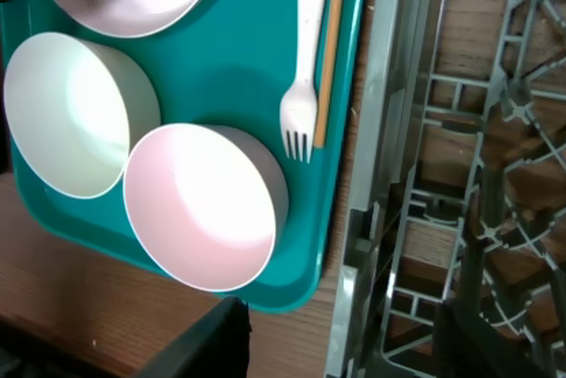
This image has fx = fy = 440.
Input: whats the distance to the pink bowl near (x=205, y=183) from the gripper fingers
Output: Looks like 10.4 in.
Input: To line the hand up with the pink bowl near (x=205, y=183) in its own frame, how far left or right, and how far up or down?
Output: Move 4.1 in left and 3.4 in down.
